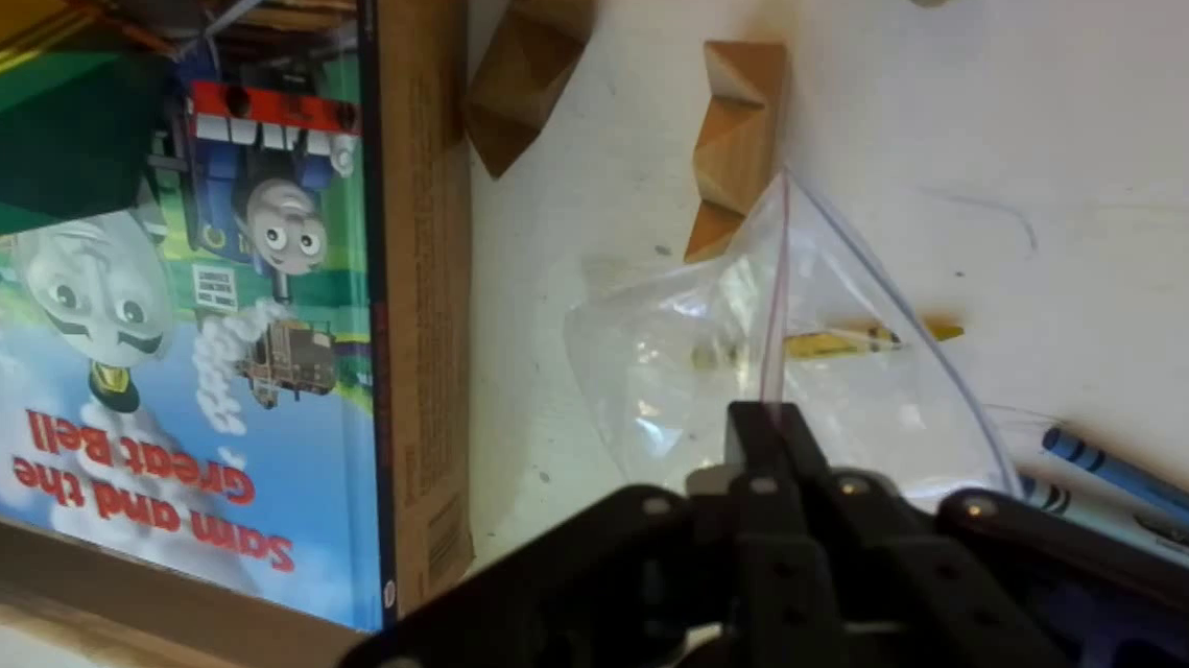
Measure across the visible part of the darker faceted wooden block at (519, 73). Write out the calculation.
Actual size ≈ 2.6 cm
Endpoints: (482, 56), (562, 94)
Size in pixels = √((562 − 482)² + (94 − 56)²) = 89 px
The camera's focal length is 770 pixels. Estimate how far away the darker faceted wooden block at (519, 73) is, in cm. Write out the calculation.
Depth = focal length × actual size ÷ size in pixels = 770 × 2.6 ÷ 89 = 22.5 cm
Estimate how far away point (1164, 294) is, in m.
0.218
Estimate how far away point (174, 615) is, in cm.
34.6
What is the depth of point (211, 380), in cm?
25.4
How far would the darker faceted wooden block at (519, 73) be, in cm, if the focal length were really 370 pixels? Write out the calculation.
Depth = focal length × actual size ÷ size in pixels = 370 × 2.6 ÷ 89 = 10.8 cm
